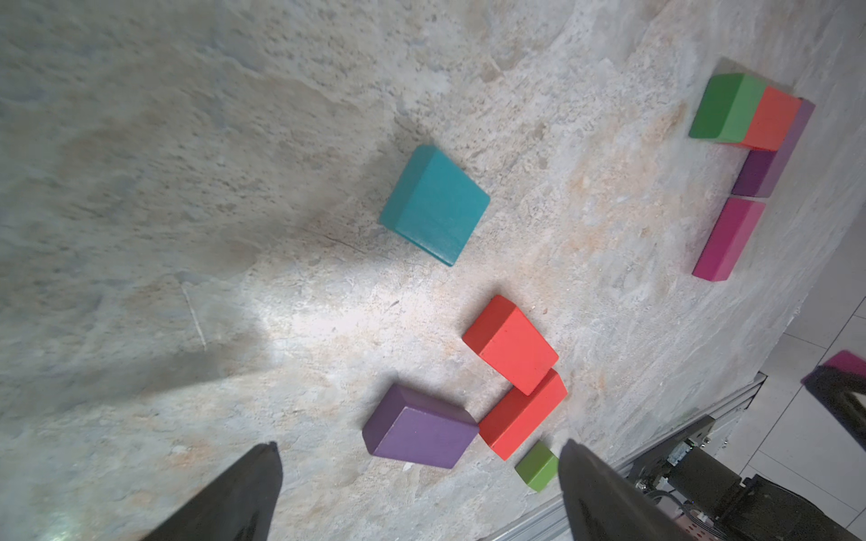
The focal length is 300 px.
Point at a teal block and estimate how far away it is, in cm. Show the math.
Position in the image: (437, 204)
Edges: (398, 181), (475, 226)
Apparent size = sqrt((475 - 398)^2 + (226 - 181)^2) = 89 px
True size: about 3.2 cm
Distance from the camera = focal length * true size / apparent size = 300 * 3.2 / 89 = 10.8 cm
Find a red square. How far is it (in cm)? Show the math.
Position in the image: (500, 336)
Edges: (493, 367), (531, 323)
Apparent size = sqrt((531 - 493)^2 + (367 - 323)^2) = 58 px
True size: about 2.8 cm
Distance from the camera = focal length * true size / apparent size = 300 * 2.8 / 58 = 14.5 cm
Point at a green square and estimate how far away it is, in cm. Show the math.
Position in the image: (735, 91)
Edges: (701, 99), (752, 118)
Apparent size = sqrt((752 - 701)^2 + (118 - 99)^2) = 54 px
True size: about 3.1 cm
Distance from the camera = focal length * true size / apparent size = 300 * 3.1 / 54 = 17.2 cm
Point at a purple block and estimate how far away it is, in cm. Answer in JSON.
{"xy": [416, 429], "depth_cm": 14.3}
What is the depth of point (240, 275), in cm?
9.7
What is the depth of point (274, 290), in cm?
10.4
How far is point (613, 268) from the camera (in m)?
0.196
